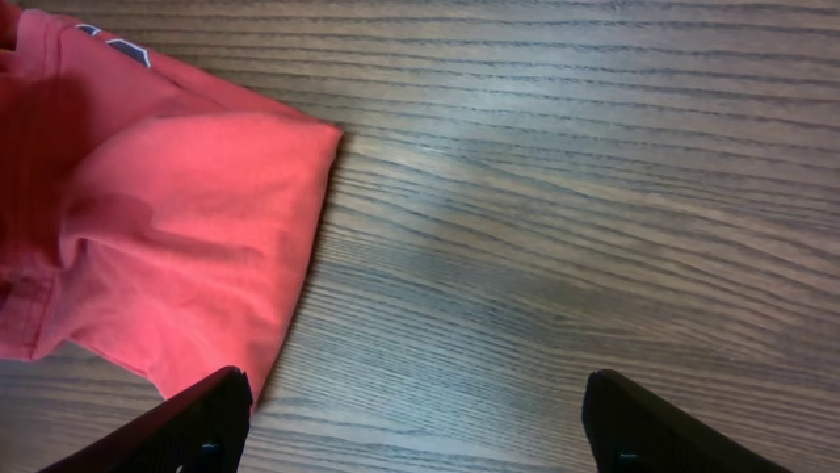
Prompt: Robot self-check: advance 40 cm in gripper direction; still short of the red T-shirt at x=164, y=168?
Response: Nope.

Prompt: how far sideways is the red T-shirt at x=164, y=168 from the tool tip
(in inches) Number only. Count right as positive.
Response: -5.6

